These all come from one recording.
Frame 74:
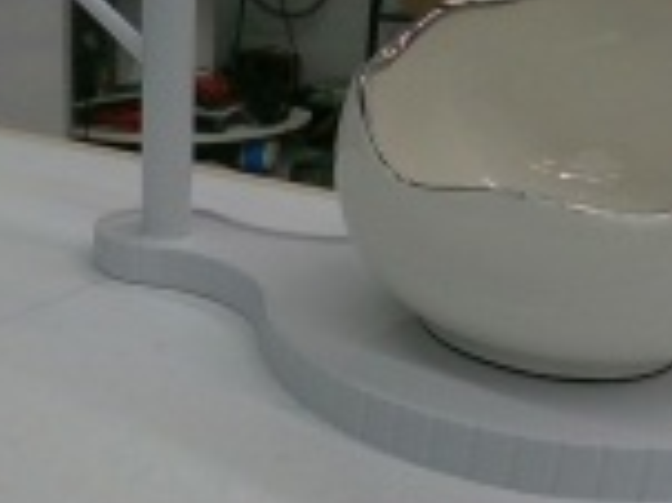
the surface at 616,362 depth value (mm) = 269
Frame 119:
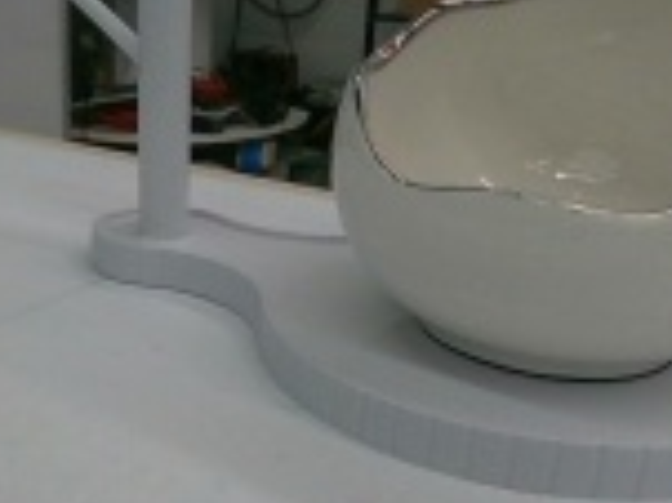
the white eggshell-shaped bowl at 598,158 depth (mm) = 324
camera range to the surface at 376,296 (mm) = 331
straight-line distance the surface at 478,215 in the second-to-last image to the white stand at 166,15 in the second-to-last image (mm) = 161
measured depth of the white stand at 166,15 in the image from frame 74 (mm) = 354
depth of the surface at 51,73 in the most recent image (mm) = 2704
